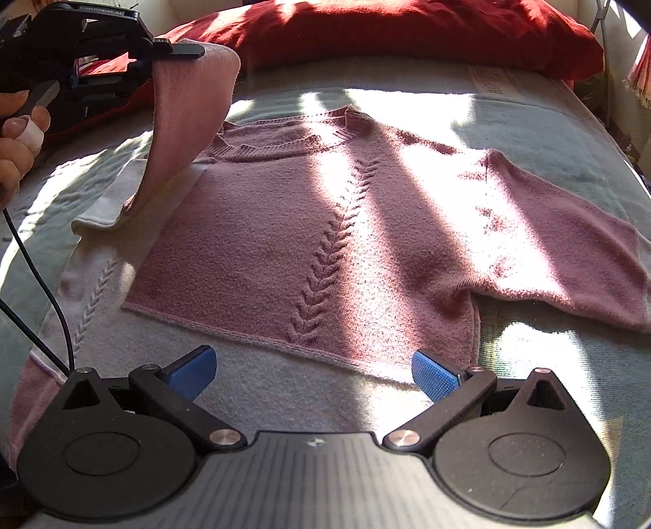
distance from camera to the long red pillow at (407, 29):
385 mm
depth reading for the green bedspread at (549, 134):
273 mm
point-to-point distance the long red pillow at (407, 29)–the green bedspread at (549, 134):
316 mm
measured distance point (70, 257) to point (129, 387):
342 mm
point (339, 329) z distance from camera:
191 mm
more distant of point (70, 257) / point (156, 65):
point (70, 257)
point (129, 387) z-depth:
77 mm
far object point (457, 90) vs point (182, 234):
point (457, 90)
